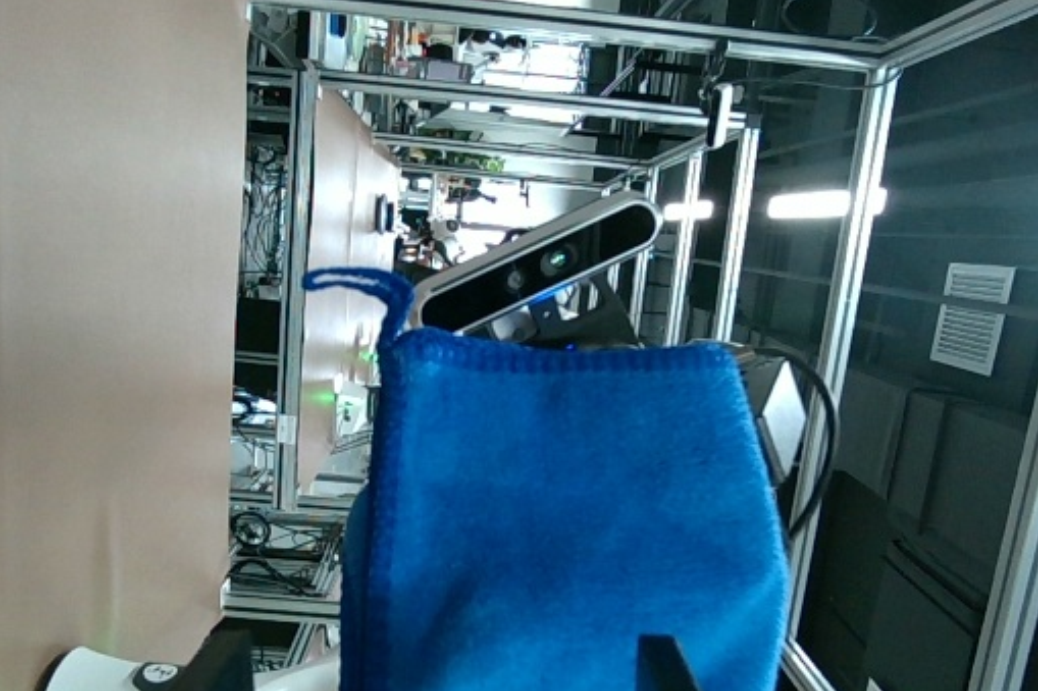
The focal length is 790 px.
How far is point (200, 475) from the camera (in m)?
1.386
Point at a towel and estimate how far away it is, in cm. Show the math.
Pixel: (565, 506)
Endpoints: (346, 572), (786, 577)
Size in the image = sqrt((786 - 346)^2 + (577 - 572)^2) = 440 px
Real size: about 10.0 cm
Distance from the camera = focal length * real size / size in the image = 790 * 10.0 / 440 = 18.0 cm
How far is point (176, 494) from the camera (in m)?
1.262
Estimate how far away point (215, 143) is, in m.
1.310
